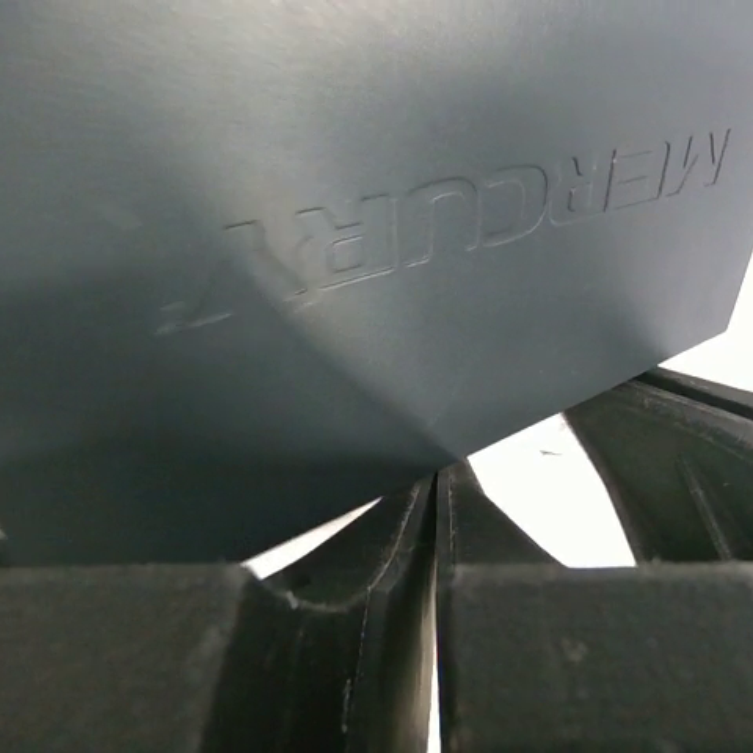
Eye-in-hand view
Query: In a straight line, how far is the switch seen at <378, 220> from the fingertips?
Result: approx 3.1 inches
